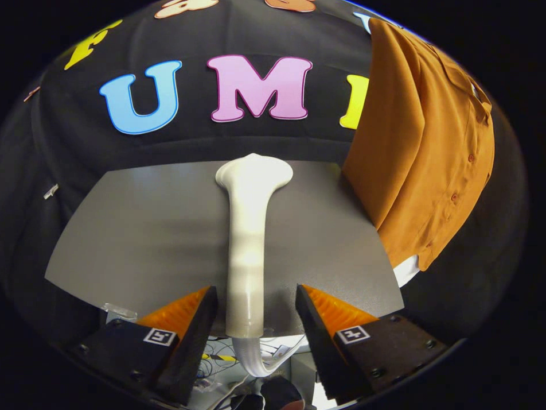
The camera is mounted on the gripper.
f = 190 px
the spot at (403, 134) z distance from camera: 16.6 centimeters
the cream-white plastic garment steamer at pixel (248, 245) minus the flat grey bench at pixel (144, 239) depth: -2.8 centimeters
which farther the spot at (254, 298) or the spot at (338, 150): The spot at (338, 150)
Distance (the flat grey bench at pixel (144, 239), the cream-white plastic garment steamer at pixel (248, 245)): 15.3 centimeters
